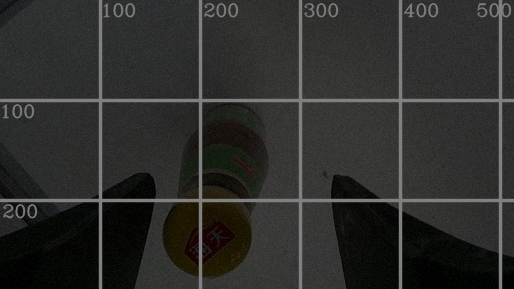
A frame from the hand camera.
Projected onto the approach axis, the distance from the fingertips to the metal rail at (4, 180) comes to 4.0 inches.
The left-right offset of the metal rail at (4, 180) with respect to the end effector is 8.3 inches to the left.
